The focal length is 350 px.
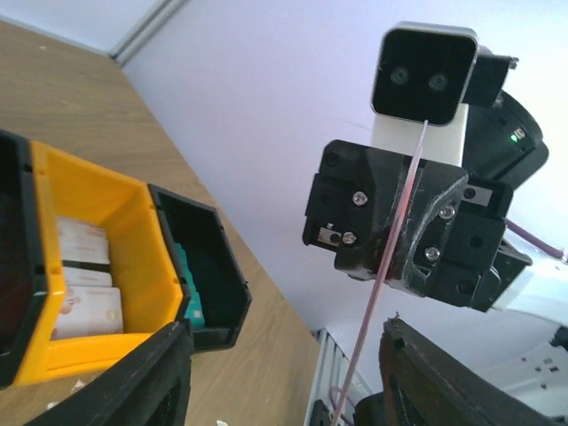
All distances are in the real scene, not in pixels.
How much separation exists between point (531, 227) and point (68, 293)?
67.5 centimetres

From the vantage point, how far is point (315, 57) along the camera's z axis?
63.6 centimetres

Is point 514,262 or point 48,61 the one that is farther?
point 48,61

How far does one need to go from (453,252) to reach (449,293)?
0.071ft

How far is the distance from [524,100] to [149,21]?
0.691 meters

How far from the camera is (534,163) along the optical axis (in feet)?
0.809

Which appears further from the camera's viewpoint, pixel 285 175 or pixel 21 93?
pixel 285 175

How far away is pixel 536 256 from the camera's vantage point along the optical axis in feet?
0.966

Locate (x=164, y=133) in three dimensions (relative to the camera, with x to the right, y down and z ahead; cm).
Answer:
(-22.9, -16.1, 67.4)

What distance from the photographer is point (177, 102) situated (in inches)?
28.09

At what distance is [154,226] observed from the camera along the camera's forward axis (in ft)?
1.160

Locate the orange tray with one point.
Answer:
(133, 232)

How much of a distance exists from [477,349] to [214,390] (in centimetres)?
55.7

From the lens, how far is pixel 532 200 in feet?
1.895

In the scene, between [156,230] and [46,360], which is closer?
[46,360]

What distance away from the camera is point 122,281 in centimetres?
35.3

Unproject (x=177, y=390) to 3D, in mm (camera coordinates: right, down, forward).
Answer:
(-27, 44, 88)

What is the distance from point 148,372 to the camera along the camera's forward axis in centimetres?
7.0

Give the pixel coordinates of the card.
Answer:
(390, 256)
